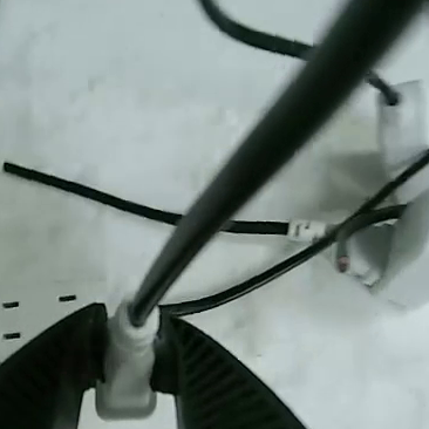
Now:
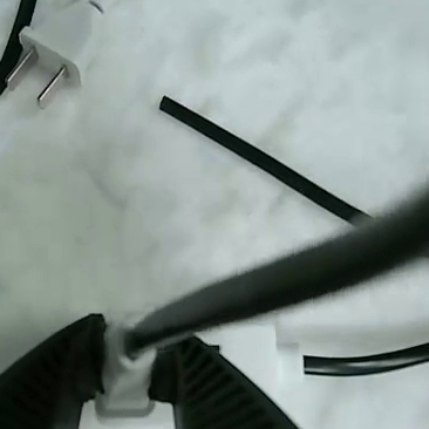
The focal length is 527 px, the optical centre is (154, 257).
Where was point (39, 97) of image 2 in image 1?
out of view
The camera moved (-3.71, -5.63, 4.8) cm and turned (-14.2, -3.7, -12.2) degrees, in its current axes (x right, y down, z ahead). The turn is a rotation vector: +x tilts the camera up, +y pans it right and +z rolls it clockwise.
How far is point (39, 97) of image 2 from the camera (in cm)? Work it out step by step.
Same point in image 1: out of view, so can't triangulate
Depth ≈ 16.8 cm
